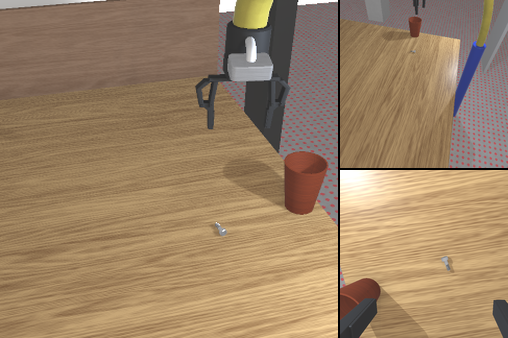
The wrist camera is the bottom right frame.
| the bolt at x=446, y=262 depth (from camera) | 0.372 m. |
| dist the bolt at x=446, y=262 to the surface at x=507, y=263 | 0.143 m. |
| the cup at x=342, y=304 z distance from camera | 0.374 m. |
